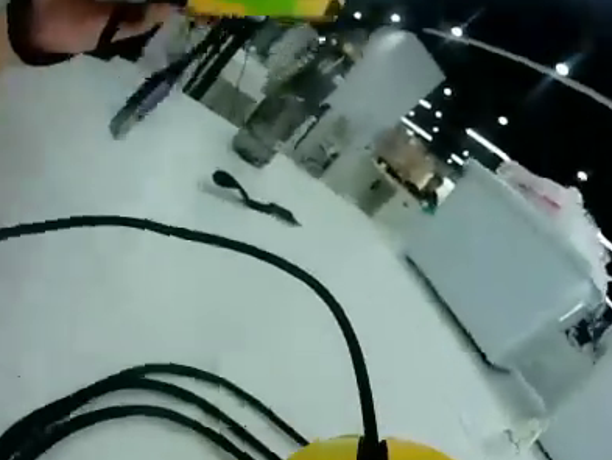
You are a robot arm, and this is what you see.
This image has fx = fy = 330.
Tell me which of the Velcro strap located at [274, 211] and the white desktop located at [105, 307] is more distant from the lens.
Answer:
the Velcro strap
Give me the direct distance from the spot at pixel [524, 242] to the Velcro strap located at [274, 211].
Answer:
47.0 centimetres
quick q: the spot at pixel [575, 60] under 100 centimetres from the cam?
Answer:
no
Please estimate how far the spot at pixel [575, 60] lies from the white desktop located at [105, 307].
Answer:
360.4 centimetres
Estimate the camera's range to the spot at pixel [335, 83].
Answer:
44.4 centimetres
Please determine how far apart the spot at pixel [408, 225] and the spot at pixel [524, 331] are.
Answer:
251.2 centimetres
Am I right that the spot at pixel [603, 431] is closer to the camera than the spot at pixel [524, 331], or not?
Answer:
yes
